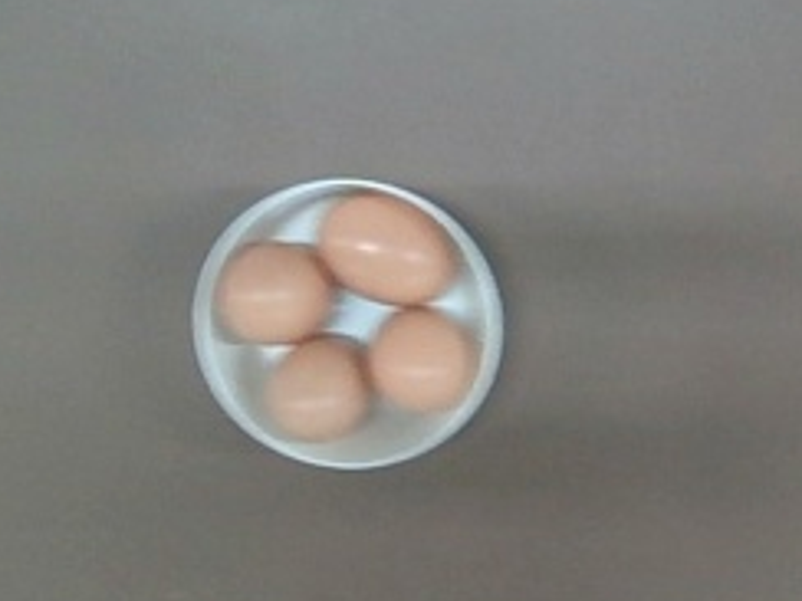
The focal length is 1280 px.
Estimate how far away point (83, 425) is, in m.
0.562
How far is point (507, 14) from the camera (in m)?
0.525
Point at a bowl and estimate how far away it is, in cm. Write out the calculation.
Location: (228, 372)
Edge pixels: (192, 325), (504, 325)
Span in pixels = 504 - 192 = 312 px
Physical span: about 12.5 cm
Depth = focal length * physical span / span in pixels = 1280 * 12.5 / 312 = 51.3 cm
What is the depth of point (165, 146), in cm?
53.3
